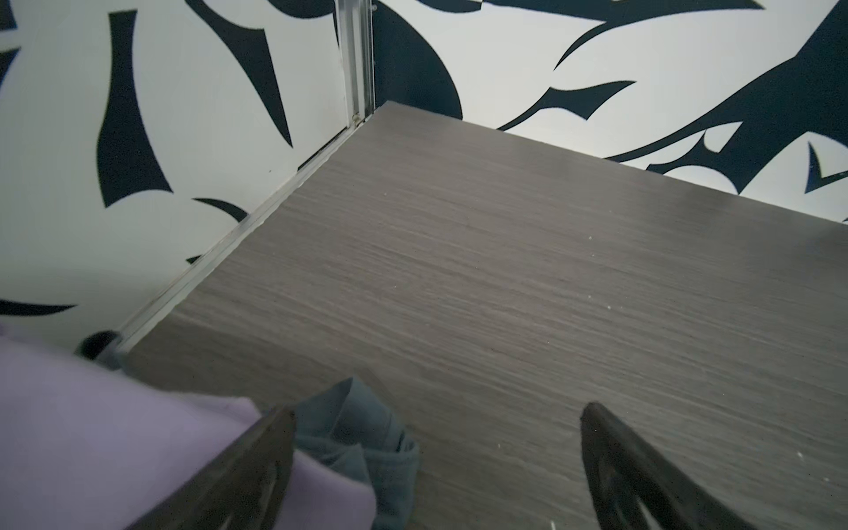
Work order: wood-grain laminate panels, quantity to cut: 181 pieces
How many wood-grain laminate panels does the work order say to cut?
The work order says to cut 181 pieces.
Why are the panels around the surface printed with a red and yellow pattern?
They're not; the pattern is dark and white.
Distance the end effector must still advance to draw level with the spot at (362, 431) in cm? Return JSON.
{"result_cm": 3.1}
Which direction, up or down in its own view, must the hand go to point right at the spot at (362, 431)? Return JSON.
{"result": "down"}
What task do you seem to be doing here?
You seem to be handling pieces of fabric on a wood-grain surface, though the exact goal isn't clear.
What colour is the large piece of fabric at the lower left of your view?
It is a pale lilac purple.
